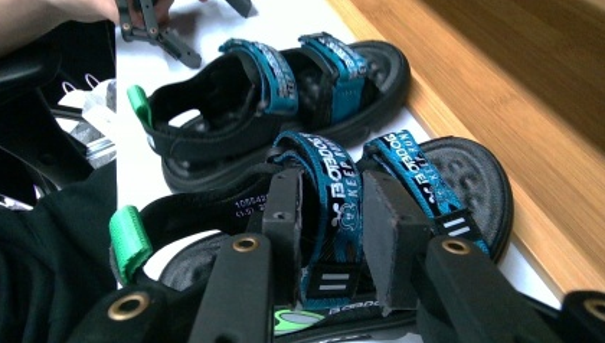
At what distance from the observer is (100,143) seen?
50.10 inches

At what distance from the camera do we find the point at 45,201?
375mm

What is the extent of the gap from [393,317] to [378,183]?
6.0cm

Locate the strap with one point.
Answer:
(334, 188)

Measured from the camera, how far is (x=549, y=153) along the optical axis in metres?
0.190

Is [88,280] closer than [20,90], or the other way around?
[88,280]

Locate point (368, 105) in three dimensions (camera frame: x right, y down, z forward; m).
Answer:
(0.044, -0.044, 0.212)

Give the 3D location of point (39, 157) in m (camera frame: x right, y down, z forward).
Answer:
(-0.380, -0.020, 0.444)

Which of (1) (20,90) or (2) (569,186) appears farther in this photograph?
(1) (20,90)

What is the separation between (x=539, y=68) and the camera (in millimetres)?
223

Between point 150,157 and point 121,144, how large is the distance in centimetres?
4.1

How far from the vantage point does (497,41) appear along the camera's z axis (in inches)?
9.62

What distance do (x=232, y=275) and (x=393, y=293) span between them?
0.134ft

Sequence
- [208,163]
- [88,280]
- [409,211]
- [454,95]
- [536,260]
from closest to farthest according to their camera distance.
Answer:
1. [409,211]
2. [536,260]
3. [208,163]
4. [454,95]
5. [88,280]

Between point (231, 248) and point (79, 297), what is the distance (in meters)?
0.324

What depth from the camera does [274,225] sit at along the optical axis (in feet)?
0.243

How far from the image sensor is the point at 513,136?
201 millimetres

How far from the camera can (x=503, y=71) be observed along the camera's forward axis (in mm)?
229
